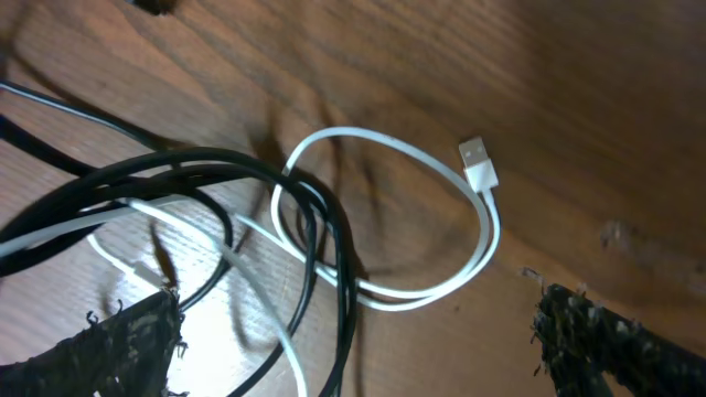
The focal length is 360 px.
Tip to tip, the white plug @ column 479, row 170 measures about 3 centimetres.
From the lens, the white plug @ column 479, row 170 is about 18 centimetres away.
